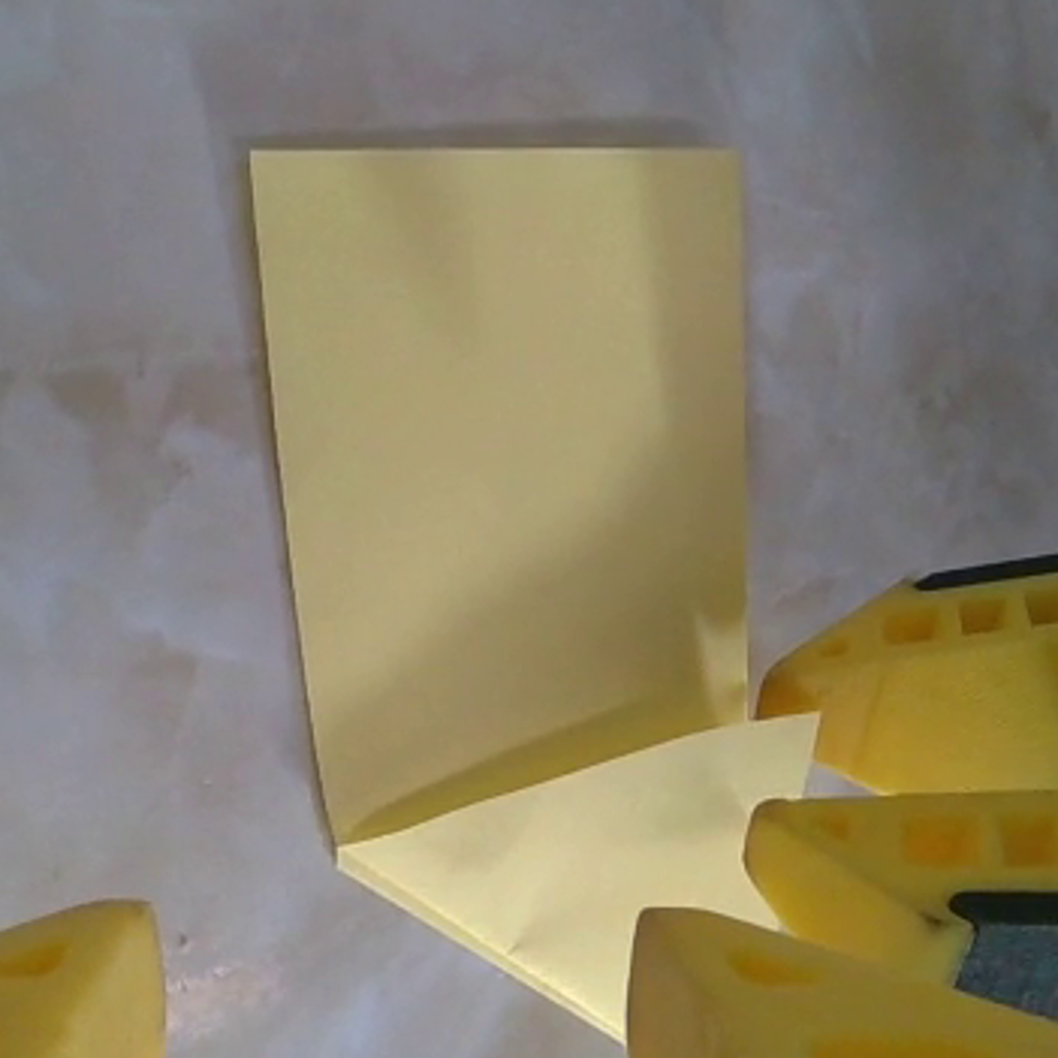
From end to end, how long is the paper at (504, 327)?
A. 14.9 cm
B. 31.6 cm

A. 14.9 cm

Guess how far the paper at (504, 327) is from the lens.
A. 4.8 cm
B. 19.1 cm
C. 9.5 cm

B. 19.1 cm

